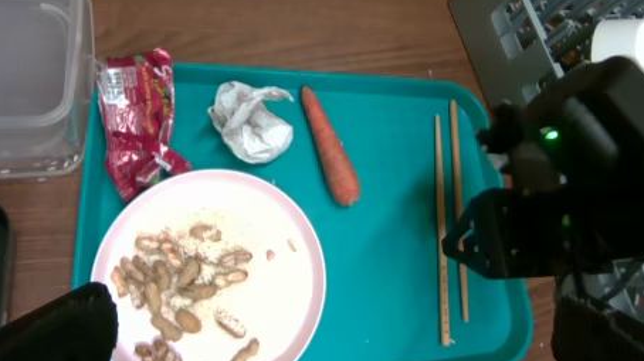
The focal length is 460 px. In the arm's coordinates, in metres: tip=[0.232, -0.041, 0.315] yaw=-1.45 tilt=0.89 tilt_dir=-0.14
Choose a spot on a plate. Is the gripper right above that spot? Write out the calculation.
Plate: at (219, 196)
Where the gripper would land: (215, 327)
Gap right in the picture ≈ -0.009 m
Gap up in the picture ≈ 0.108 m
Picture right, in the arm's axes = (cos(yaw), sin(yaw)) = (cos(-1.45), sin(-1.45)) = (0.121, -0.993)
Picture up, in the arm's axes = (-sin(yaw), cos(yaw)) = (0.993, 0.121)
Move = gap right × picture right + gap up × picture up = -0.009 × (0.121, -0.993) + 0.108 × (0.993, 0.121) = (0.106, 0.022) m
New position = tip + move = (0.232, -0.041) + (0.106, 0.022) = (0.338, -0.019) m
Distance to move = √(0.106² + 0.022²) = 0.108 m
Lined up (within 0.02 m)? 0.108 ≥ 0.02, so no
